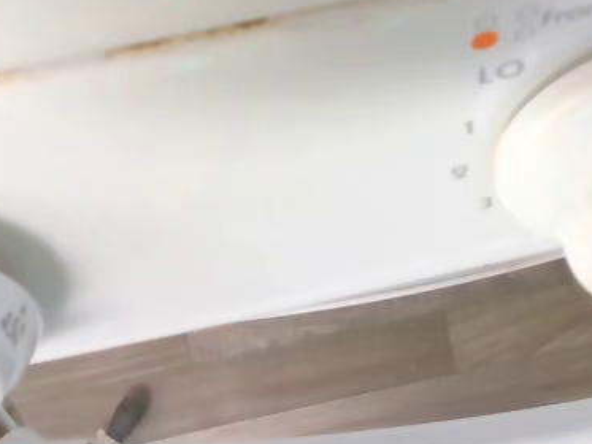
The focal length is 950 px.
From the camera, how far is the spot at [537, 330]? Roughly is fine.

I'd say 103 centimeters.

distance from camera to the spot at [80, 170]? Roughly is fine.

14 centimeters from the camera.

Identify the one closer to the camera: the spot at [529, 160] or the spot at [364, 378].

It's the spot at [529, 160].

What's the camera's distance to the spot at [226, 313]? Roughly is fine.

Close to 19 centimeters.

Estimate the camera's range to the spot at [319, 290]. Roughly is fine.

Maybe 19 centimeters.

How far into the scene is the spot at [511, 303], counting from the camera? Roughly is fine.

Close to 103 centimeters.

Calculate the distance from the spot at [364, 378] to the spot at [319, 290]. Roughly is fine.

My estimate is 86 centimeters.

